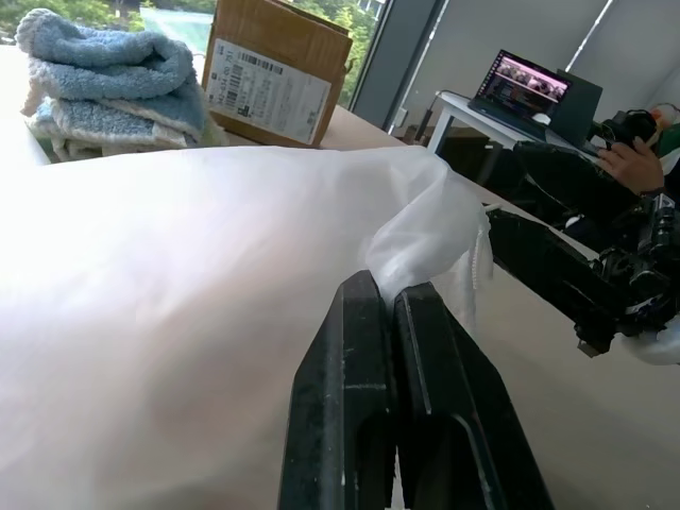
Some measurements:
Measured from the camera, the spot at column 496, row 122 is 127.0 centimetres away.
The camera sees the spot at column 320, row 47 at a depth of 38.9 centimetres.
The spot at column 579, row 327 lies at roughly 17.9 centimetres from the camera.
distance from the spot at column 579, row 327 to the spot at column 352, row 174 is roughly 12.5 centimetres
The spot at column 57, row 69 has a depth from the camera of 26.9 centimetres.
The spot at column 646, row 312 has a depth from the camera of 16.8 centimetres.
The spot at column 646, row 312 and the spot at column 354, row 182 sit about 13.6 centimetres from each other.
